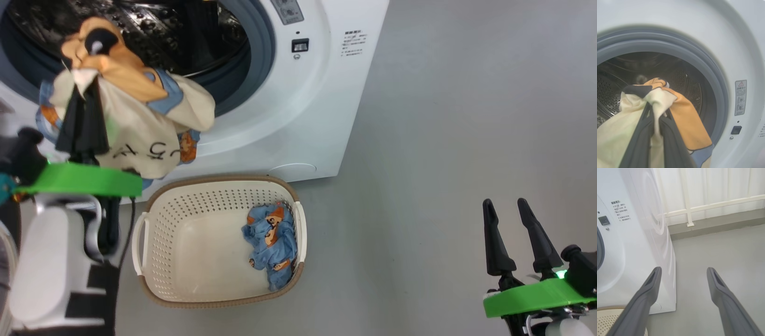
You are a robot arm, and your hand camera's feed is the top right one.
Prompt: Camera distance of the spot at pixel <697, 41>?
Response: ~184 mm

Prompt: Camera distance of the spot at pixel <745, 16>?
Response: ~186 mm

Prompt: Camera distance of the spot at pixel <751, 135>?
Response: ~285 mm

Prompt: Camera distance of the spot at pixel <719, 41>?
Response: ~197 mm

Prompt: Camera distance of the spot at pixel <693, 137>?
Response: ~114 mm

Prompt: Camera distance of the spot at pixel <699, 132>?
Response: ~115 mm

